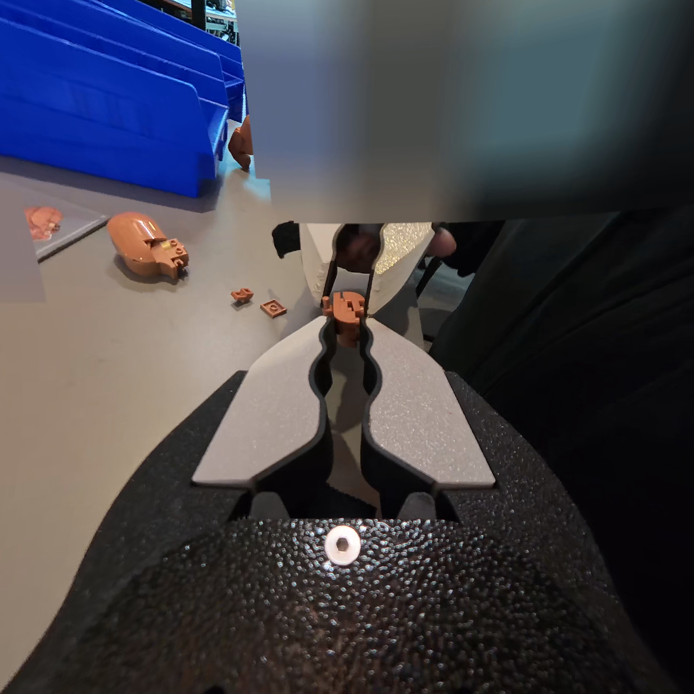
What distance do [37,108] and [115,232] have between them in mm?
154

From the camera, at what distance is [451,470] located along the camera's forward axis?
0.213 feet

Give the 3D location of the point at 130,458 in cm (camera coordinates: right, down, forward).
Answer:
(-10.8, 5.5, 14.5)

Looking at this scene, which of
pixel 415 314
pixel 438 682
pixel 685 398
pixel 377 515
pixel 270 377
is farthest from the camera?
pixel 415 314

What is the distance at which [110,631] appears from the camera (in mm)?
40

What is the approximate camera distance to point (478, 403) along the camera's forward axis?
0.082 m

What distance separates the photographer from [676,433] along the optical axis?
115mm

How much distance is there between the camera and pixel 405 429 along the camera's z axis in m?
0.074

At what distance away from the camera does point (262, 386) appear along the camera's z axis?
0.088 meters

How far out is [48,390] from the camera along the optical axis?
0.154 m

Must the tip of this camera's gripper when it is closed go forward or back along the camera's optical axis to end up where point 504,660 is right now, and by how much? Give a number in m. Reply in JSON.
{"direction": "back", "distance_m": 0.105}

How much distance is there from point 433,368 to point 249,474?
0.063 meters

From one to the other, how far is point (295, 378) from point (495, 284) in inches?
7.52

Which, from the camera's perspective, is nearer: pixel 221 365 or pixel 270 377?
pixel 270 377

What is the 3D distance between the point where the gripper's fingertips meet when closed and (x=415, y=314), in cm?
18.4

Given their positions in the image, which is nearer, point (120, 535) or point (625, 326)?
point (120, 535)

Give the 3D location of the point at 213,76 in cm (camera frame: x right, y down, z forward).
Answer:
(-18.1, -36.5, 39.3)

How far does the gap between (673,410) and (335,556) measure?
148mm

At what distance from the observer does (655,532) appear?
11.9 cm

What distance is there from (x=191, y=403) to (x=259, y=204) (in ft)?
0.945

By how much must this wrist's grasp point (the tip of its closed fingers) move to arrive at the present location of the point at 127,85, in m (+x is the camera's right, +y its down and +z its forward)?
(-0.181, -0.206, 0.098)

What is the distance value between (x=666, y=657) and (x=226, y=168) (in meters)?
0.552

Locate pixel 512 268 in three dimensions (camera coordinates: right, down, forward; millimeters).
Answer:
(116, -55, 205)

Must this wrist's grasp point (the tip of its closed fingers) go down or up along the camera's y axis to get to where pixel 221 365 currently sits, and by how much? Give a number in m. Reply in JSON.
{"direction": "down", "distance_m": 0.023}

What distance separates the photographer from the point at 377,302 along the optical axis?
142 mm

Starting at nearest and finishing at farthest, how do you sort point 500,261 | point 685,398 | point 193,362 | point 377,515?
point 685,398 < point 377,515 < point 193,362 < point 500,261

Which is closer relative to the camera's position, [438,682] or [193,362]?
[438,682]
